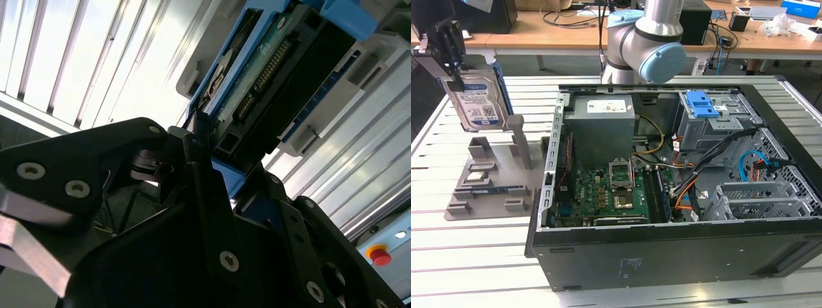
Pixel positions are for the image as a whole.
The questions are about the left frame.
How far from the camera would you say the disk at [269, 70] is?
(A) 18.8 centimeters
(B) 11.0 centimeters
(C) 6.4 centimeters
(B) 11.0 centimeters
What's the depth of point [177, 288] in this frame?
(A) 2.9 centimeters
(B) 6.3 centimeters
(B) 6.3 centimeters
Checking: how far is point [19, 96] from my camera right now?
(A) 34.8 centimeters
(B) 6.0 centimeters
(C) 10.8 centimeters
(D) 19.4 centimeters
(A) 34.8 centimeters
How far back is point [93, 99] relative to point [206, 127], as seen by the camera?
(A) 42.3 centimeters
(B) 60.5 centimeters
(C) 29.6 centimeters
(D) 20.7 centimeters
(D) 20.7 centimeters
